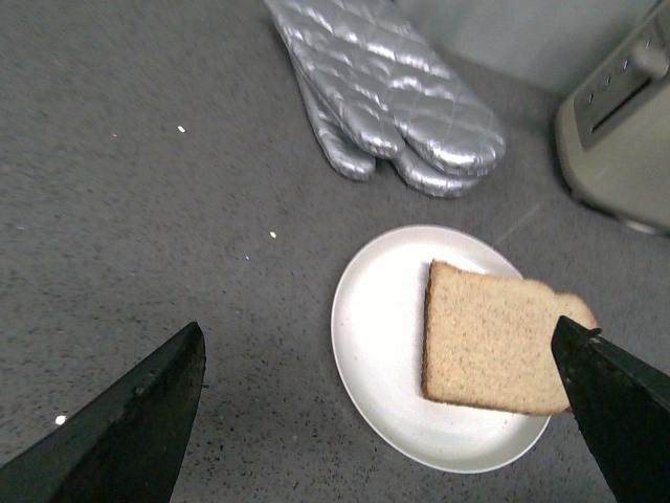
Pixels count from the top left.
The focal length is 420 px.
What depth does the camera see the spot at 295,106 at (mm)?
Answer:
408 mm or so.
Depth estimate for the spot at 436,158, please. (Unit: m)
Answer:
0.369 m from the camera.
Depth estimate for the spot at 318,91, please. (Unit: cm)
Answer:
Depth: 37.6 cm.
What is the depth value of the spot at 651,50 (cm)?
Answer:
About 34.5 cm.
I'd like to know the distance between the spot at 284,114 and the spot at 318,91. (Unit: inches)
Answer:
1.7 in or so.
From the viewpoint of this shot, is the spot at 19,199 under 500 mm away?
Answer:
Yes.
